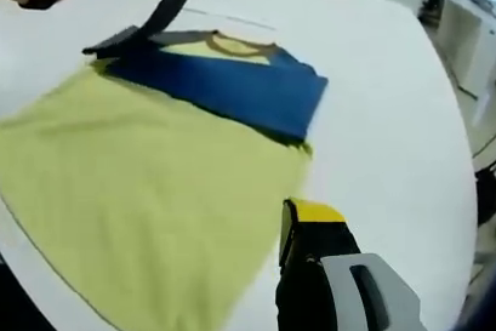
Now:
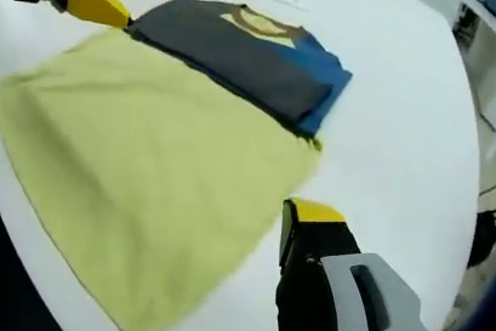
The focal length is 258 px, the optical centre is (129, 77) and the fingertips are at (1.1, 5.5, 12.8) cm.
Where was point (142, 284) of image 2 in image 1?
[168, 308]
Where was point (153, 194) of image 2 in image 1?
[159, 221]
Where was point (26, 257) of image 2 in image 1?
[38, 300]
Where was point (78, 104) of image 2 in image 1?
[67, 145]
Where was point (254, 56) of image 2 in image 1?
[232, 78]
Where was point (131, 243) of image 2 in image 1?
[147, 270]
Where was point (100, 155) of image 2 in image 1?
[99, 192]
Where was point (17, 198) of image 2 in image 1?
[21, 244]
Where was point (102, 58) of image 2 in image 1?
[84, 98]
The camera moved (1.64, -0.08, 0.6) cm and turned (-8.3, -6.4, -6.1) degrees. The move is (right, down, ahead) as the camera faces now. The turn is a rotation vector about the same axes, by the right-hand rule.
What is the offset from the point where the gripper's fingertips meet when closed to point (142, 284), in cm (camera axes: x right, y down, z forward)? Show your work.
Same point in image 1: (168, 308)
Lens distortion: too large to triangulate
Estimated depth: about 14.6 cm
Right of the camera: about 1.0 cm
Down from the camera: about 15.5 cm
From the fingertips = (right, down, depth) - fingertips = (1.0, 15.5, 14.6) - (1.1, 5.5, 12.8) = (-0.1, 10.0, 1.8) cm
If I closed now, would that point be between the fingertips? no
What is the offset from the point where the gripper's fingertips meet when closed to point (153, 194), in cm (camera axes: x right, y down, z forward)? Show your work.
Same point in image 1: (159, 221)
Lens distortion: large, but it has little effect on this depth
Without the rotation = (159, 221) rotated by (8.3, 6.4, 6.1) degrees = (173, 181)
Shift in x = 173 - 153 = 20 px
Pixels from centre = 173 - 129 = 44 px
Depth = (focal length * move right - pixels from centre * move ahead) / shift = (258 * 1.64 - 44 * 0.6) / 20 = (423.12 - 26.4) / 20 = 396.72 / 20 = 19.8 cm
Right of the camera: about 2.0 cm
Down from the camera: about 9.8 cm
From the fingertips = (right, down, depth) - fingertips = (2.0, 9.8, 19.8) - (1.1, 5.5, 12.8) = (0.9, 4.3, 7.0) cm
If I closed now, would that point be between the fingertips? no
